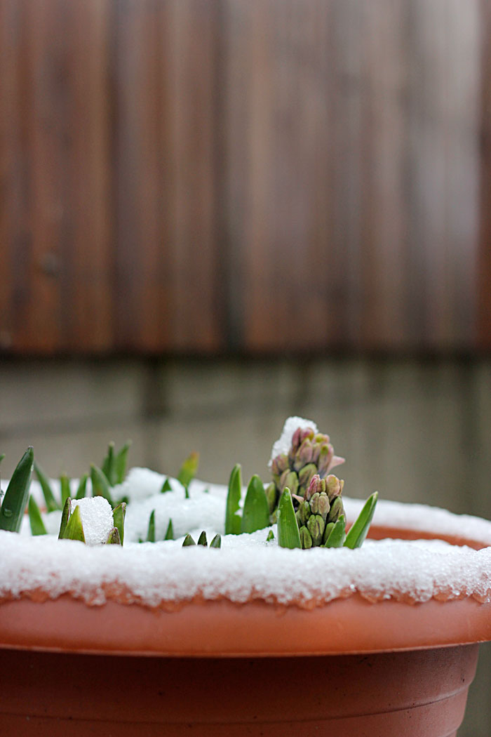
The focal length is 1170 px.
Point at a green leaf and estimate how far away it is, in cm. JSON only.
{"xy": [233, 502], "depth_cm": 74.2}
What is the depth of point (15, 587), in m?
0.57
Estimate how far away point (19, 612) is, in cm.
56.6
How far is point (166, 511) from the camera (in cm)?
77.3
